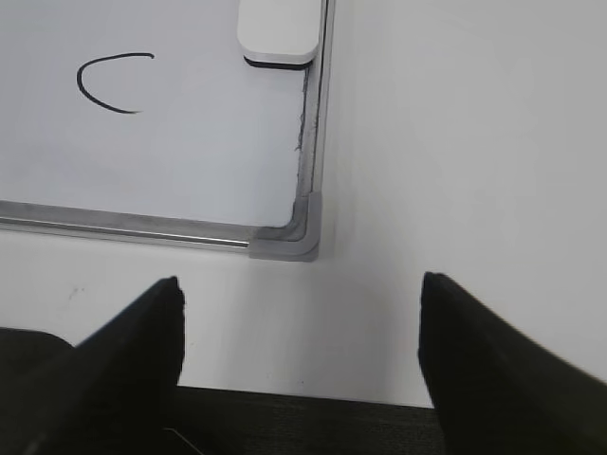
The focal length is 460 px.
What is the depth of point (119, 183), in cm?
32.3
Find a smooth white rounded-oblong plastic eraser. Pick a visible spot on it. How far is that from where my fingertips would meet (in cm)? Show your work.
Where the fingertips would meet: pixel (301, 307), depth ≈ 12.1 cm
Smooth white rounded-oblong plastic eraser: pixel (279, 30), depth ≈ 35.0 cm
Forward = object depth − fingertip depth = 35.0 − 12.1 = 22.9 cm
Right of the fingertips ≈ -1.9 cm
Down from the fingertips ≈ -16.0 cm
Straight-line distance = √(forward² + right² + down²) = √(22.9² + (-1.9)² + (-16.0)²) = 28.0 cm
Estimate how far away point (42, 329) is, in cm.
29.3
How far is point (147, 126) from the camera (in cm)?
34.0
